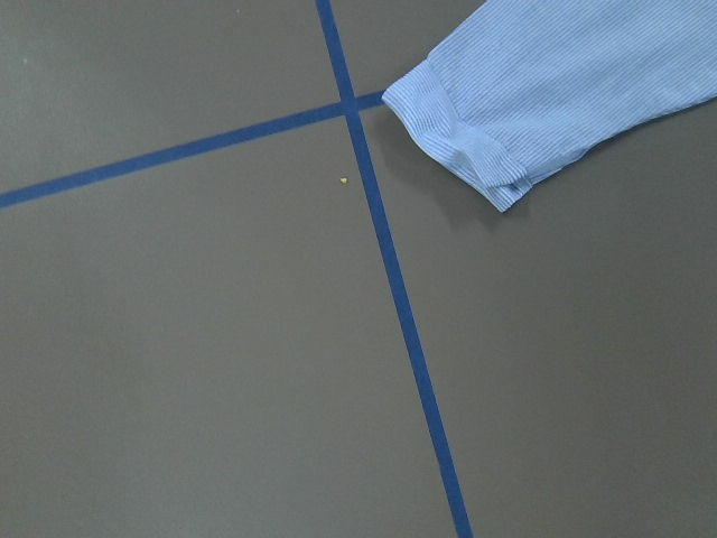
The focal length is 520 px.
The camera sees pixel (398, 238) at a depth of 366 millimetres.
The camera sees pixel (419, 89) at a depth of 356 millimetres.
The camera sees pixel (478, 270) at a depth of 363 millimetres.
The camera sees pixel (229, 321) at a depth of 366 millimetres.
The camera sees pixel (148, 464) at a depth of 363 millimetres.
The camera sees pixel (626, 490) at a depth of 352 millimetres.
